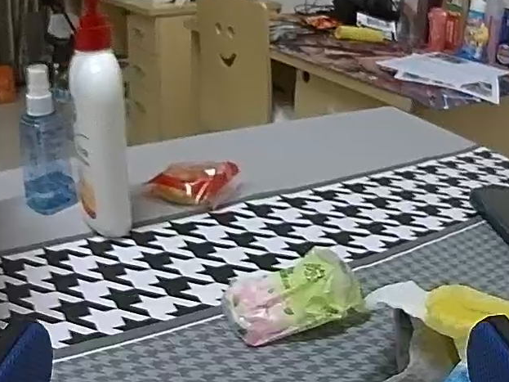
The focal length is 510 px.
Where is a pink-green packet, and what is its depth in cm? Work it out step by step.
Location: (295, 294)
Endpoints: (227, 317), (354, 276)
Span in pixels = sqrt((354 - 227)^2 + (317 - 276)^2) = 133 px
Physical span ≈ 8.2 cm
Distance = focal length * physical span / span in pixels = 510 * 8.2 / 133 = 31.4 cm
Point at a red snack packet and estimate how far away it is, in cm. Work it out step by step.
Location: (191, 181)
Endpoints: (146, 184), (237, 184)
Span in pixels = 237 - 146 = 91 px
Physical span ≈ 8.2 cm
Distance = focal length * physical span / span in pixels = 510 * 8.2 / 91 = 46.0 cm
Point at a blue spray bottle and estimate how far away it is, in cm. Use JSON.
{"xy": [46, 145], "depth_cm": 40.1}
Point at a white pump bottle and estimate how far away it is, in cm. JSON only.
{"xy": [98, 126], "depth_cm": 35.2}
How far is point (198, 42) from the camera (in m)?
1.527
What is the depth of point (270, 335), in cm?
29.3
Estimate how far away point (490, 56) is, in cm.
113.9
